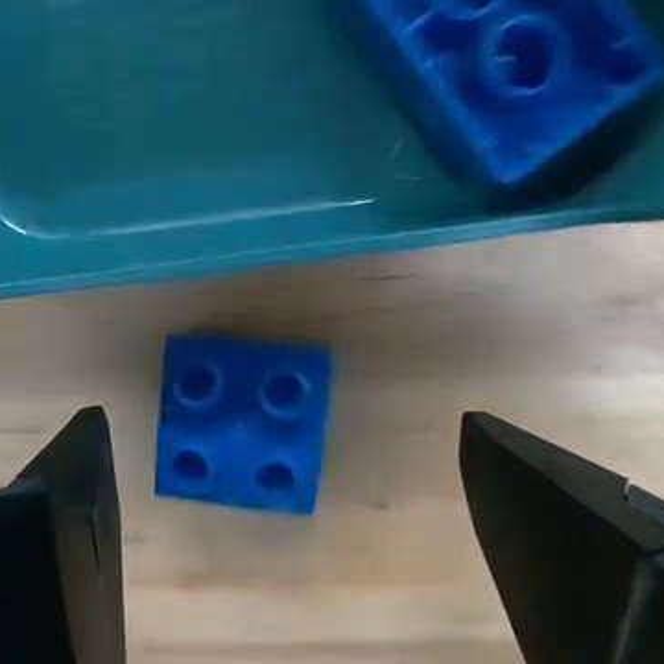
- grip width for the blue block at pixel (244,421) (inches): 1.3
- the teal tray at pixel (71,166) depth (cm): 13.4
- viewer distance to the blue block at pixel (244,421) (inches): 4.7
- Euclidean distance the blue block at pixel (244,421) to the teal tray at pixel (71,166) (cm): 7.0
